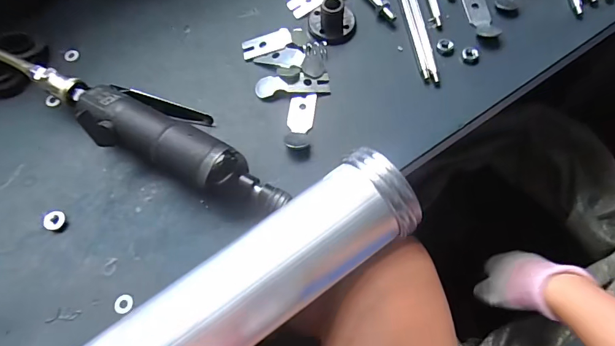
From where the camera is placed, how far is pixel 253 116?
0.338 m

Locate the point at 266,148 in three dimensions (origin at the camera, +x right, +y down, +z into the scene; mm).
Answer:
(-33, -20, 325)

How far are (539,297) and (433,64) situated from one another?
24.0 centimetres

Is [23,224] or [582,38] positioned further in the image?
[582,38]

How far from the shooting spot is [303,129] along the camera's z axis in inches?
12.81

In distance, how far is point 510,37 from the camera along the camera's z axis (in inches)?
14.09

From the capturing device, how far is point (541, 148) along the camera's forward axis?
55.5 centimetres

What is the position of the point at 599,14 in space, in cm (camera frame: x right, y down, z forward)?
(26.6, -14.5, 36.4)

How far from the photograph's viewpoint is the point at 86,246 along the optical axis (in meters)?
0.295

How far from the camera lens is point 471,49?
35.0cm

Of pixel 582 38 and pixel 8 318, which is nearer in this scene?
pixel 8 318

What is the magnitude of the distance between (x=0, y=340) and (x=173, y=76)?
0.764 ft

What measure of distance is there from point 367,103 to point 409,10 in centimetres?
10.5

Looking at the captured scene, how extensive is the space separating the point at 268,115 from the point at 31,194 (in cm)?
19.7

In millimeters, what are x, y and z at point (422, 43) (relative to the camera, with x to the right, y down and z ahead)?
(102, -115, 354)

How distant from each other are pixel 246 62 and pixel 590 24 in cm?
31.3

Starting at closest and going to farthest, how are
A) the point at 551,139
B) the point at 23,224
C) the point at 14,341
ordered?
the point at 14,341
the point at 23,224
the point at 551,139

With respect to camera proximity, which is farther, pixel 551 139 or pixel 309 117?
pixel 551 139

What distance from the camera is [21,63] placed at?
321 mm

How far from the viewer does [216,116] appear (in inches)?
13.24

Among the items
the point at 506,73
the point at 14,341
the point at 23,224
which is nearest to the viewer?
the point at 14,341

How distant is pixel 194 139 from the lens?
0.933 ft

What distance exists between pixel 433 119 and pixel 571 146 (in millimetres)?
323
